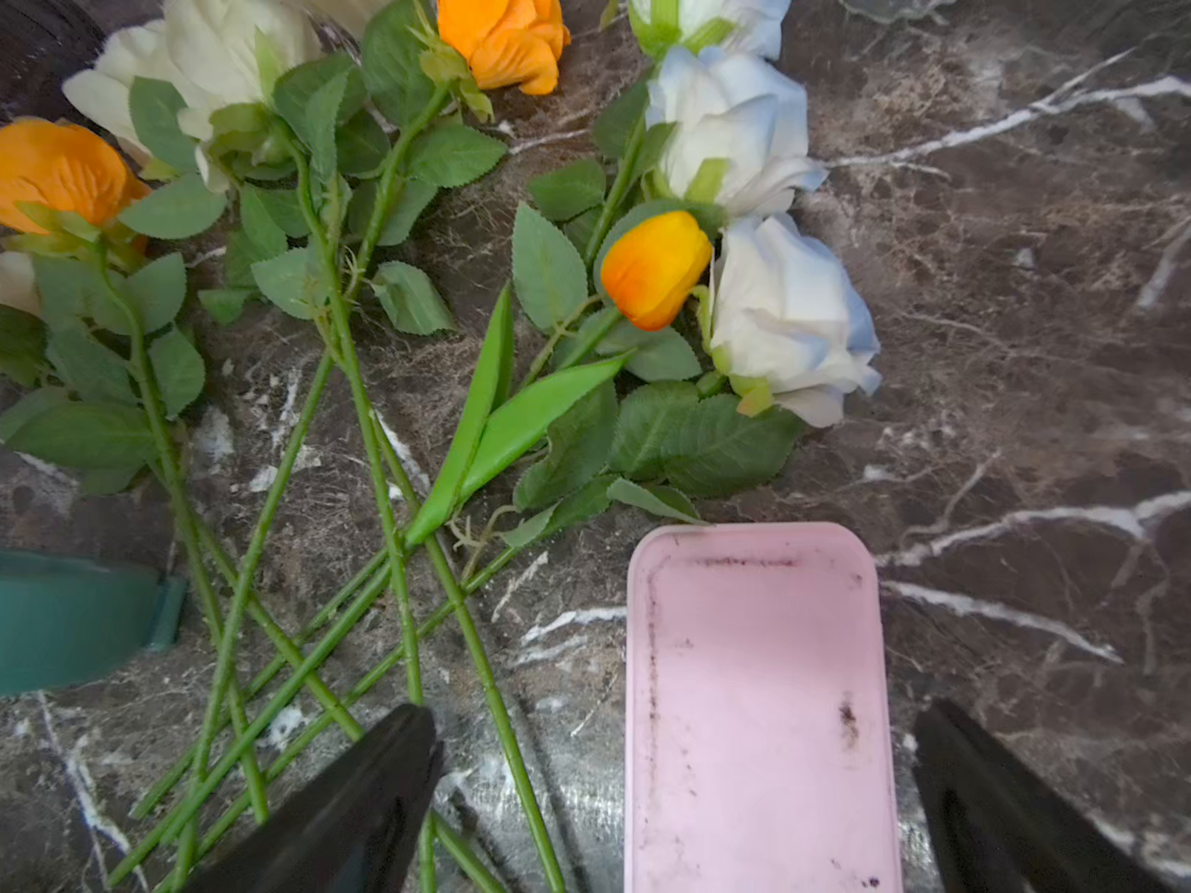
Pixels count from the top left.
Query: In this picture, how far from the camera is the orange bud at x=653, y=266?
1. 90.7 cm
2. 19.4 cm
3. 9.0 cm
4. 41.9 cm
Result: 2. 19.4 cm
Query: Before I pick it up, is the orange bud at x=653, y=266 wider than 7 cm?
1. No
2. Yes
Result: 1. No
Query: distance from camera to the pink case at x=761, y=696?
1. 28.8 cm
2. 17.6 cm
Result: 2. 17.6 cm
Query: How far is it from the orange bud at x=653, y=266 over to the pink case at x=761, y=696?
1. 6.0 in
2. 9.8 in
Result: 1. 6.0 in
